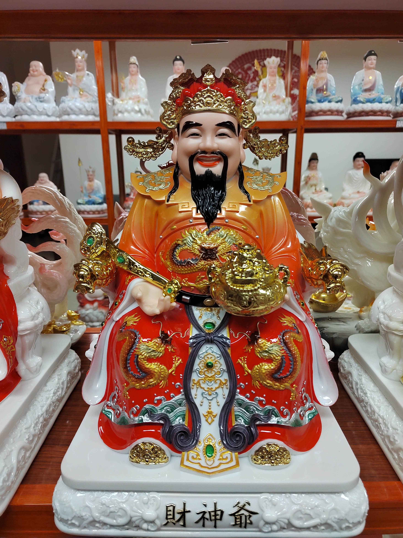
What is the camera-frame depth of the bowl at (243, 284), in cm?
47.3
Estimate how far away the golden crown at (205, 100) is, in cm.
54.0
